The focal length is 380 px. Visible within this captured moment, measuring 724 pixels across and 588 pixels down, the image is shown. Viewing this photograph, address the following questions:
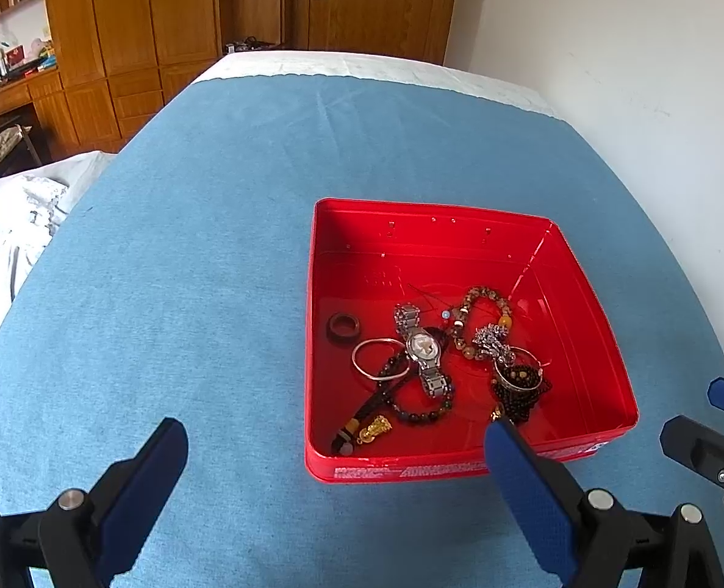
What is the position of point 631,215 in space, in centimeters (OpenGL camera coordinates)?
(50.6, 15.5, -55.7)

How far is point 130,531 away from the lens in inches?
2.21

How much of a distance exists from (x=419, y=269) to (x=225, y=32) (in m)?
2.046

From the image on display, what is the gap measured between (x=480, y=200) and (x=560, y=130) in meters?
0.539

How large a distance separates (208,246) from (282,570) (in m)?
0.315

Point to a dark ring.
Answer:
[344, 325]

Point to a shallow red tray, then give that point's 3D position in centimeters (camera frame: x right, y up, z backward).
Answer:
(603, 348), at (21.1, -4.3, -27.4)

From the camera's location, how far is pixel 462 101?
76.5 cm

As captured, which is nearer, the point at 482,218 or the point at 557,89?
the point at 482,218

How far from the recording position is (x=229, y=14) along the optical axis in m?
1.575

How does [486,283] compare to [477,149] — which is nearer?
[486,283]

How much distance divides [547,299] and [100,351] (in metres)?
0.446

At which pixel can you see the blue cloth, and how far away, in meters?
(213, 226), 0.393 meters

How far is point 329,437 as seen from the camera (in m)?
0.258

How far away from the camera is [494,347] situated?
31.3 cm

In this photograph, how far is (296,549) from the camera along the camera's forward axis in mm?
201

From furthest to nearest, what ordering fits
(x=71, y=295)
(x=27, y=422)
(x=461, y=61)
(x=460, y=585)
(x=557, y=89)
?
(x=461, y=61) → (x=557, y=89) → (x=71, y=295) → (x=27, y=422) → (x=460, y=585)

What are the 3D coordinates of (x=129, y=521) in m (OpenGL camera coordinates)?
(-0.049, -0.048, -0.057)

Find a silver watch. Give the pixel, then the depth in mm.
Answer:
[423, 348], 297 mm

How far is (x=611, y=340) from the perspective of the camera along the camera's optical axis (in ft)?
0.867

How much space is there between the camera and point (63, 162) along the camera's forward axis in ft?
3.475

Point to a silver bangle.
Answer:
[365,362]
